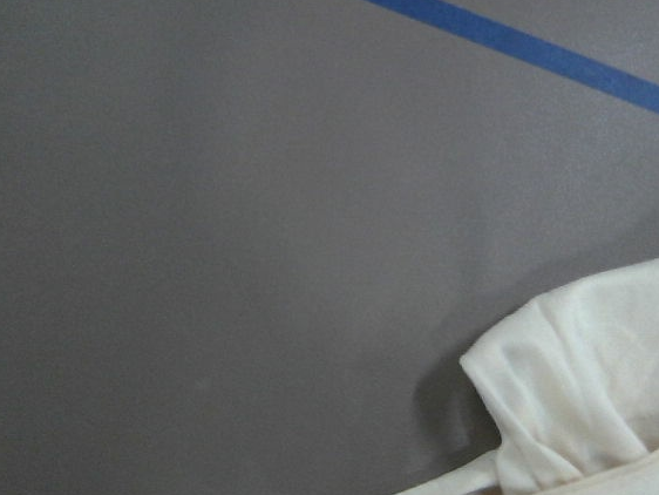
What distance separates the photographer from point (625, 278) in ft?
0.539

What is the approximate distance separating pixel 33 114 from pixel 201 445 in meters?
0.110

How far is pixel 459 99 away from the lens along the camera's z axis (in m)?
0.177

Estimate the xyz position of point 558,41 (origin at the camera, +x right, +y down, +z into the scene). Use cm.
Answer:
(7.8, -7.0, 18.3)

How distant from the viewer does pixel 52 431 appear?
0.504ft

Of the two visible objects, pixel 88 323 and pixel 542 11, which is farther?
pixel 542 11

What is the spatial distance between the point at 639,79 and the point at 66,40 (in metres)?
0.188

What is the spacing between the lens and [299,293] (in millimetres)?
164

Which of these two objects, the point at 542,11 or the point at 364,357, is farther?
the point at 542,11

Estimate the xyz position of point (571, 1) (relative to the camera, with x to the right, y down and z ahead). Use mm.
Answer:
(84, -85, 186)

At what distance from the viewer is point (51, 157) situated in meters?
0.164

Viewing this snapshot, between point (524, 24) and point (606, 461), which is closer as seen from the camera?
point (606, 461)

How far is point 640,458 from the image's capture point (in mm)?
160

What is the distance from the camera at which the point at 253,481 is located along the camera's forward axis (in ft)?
0.511

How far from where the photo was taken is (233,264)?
0.164 m

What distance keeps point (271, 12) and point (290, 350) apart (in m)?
0.107

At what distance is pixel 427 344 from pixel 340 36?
0.334 ft

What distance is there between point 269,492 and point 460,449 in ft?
0.187

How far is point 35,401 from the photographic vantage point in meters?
0.154

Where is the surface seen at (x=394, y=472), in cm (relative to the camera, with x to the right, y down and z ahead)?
(1.9, 6.5, 15.8)
